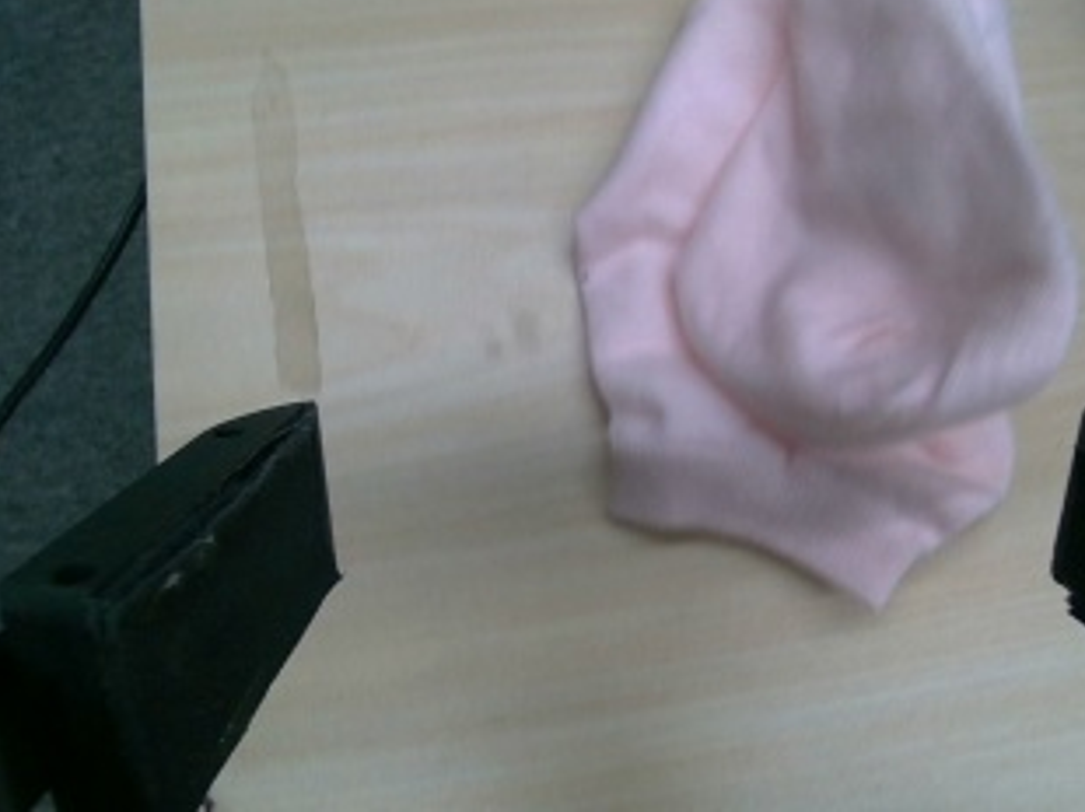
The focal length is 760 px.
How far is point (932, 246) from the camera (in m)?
0.190
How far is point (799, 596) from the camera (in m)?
0.170
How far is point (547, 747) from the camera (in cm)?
15.9
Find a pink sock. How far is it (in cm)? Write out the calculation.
Pixel: (827, 271)
Endpoints: (582, 288), (1072, 288)
Size in pixels = 1072 − 582 = 490 px
True size ≈ 12.2 cm
Depth = focal length × true size ÷ size in pixels = 760 × 12.2 ÷ 490 = 18.9 cm
